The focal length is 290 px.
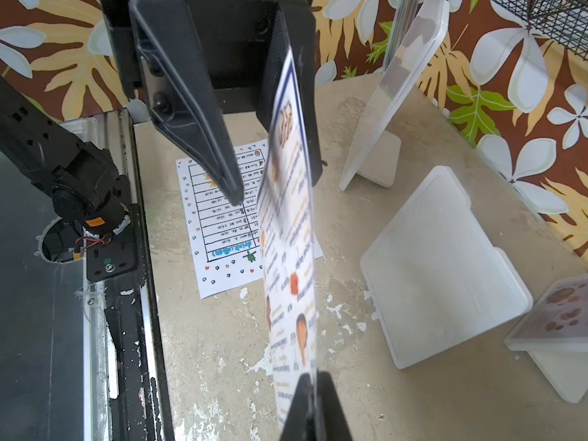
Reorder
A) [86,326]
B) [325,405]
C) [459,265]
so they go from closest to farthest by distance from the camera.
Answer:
[325,405] → [459,265] → [86,326]

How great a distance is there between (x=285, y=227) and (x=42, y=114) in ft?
1.33

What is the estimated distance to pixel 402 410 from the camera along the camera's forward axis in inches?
14.82

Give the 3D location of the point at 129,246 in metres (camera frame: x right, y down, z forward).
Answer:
(-0.273, 0.040, 0.501)

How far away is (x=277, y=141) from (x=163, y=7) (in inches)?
2.59

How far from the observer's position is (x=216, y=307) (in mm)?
456

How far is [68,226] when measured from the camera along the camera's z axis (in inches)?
20.46

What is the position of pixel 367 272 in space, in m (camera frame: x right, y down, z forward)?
(0.124, 0.081, 0.472)

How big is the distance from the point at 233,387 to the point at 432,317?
0.905 feet

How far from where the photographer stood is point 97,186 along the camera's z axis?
0.44 metres

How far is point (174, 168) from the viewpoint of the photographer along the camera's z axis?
0.61 meters

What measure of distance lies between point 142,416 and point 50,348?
16.6 centimetres

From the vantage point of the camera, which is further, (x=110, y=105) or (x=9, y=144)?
(x=110, y=105)

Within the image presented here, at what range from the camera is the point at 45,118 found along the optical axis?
0.38 meters

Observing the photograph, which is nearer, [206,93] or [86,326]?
[206,93]

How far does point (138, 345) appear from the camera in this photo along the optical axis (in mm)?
427

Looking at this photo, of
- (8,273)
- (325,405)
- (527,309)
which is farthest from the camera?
(8,273)

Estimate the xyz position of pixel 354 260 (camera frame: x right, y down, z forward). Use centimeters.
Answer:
(10.8, 6.5, 49.6)

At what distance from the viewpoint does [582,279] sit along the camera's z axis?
42.1 cm

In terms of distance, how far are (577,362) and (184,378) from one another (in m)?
0.57

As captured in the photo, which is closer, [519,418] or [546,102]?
[519,418]

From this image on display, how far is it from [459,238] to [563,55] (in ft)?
1.42

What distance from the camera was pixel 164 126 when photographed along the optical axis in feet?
0.52
